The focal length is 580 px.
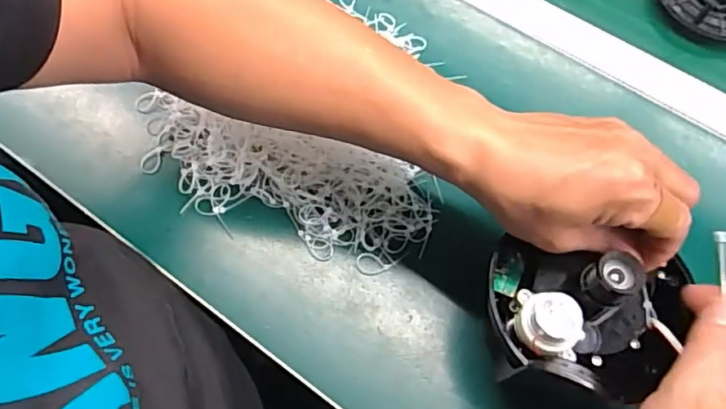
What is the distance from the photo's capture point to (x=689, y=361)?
283 millimetres

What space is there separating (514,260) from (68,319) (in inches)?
10.11

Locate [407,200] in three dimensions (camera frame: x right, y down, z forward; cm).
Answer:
(3.3, -0.3, 43.3)

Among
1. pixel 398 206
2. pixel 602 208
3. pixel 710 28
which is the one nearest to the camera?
pixel 602 208

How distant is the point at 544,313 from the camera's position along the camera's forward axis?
1.027 feet

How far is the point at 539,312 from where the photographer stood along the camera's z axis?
1.030 feet

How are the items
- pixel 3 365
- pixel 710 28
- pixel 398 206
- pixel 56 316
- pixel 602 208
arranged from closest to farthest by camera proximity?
1. pixel 3 365
2. pixel 56 316
3. pixel 602 208
4. pixel 398 206
5. pixel 710 28

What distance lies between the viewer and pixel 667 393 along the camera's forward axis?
276 millimetres

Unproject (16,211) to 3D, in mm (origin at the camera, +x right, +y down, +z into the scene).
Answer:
(-156, 3, 255)

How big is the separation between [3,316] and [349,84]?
7.68 inches

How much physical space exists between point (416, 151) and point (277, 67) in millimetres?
90

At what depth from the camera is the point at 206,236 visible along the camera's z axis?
1.390 feet

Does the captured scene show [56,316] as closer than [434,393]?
Yes

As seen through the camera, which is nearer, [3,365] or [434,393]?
[3,365]

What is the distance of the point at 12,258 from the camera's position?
24.6cm

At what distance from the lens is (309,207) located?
422 mm

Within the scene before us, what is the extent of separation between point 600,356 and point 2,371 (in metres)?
0.296

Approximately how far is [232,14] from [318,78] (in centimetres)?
5.8

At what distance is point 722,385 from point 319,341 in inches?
9.15

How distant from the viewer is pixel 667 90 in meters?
0.500

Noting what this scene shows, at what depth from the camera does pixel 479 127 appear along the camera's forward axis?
0.322 m

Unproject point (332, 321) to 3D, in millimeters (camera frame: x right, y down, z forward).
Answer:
(-21, 81, 407)

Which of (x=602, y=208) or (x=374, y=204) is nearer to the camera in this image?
(x=602, y=208)
